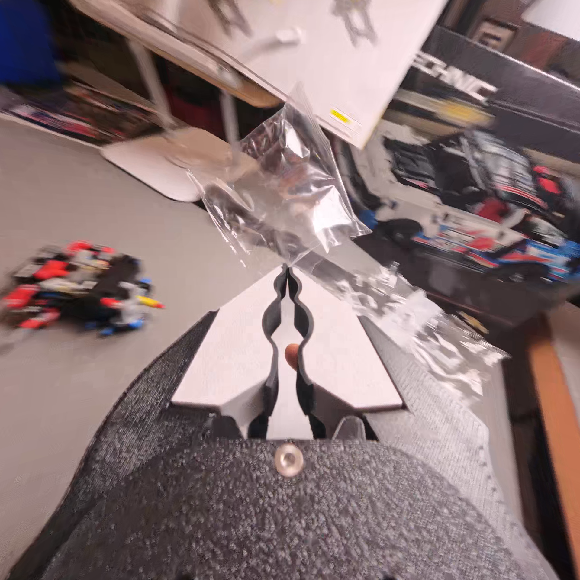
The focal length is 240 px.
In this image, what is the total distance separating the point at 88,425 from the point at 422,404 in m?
0.24

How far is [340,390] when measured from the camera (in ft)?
0.22

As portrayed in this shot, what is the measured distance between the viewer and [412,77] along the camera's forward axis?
0.916 ft

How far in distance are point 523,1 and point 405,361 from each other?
1.326 feet

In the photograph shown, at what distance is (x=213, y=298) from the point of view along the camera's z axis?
11.22 inches

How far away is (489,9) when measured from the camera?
252 millimetres

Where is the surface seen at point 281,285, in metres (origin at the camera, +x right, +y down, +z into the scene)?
(-0.004, -0.002, 0.119)

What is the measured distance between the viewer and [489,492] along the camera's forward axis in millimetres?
49

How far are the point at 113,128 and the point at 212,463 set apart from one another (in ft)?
1.90

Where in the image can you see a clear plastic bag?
[282,194]

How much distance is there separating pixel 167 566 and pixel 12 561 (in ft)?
0.69

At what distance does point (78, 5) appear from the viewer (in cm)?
30.6

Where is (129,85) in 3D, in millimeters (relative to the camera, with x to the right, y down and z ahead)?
(-1398, -1781, 2115)

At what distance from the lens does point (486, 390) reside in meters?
0.31

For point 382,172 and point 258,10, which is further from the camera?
point 382,172

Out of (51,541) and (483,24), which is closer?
(51,541)

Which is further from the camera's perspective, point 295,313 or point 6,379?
point 6,379

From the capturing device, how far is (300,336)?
0.29 metres
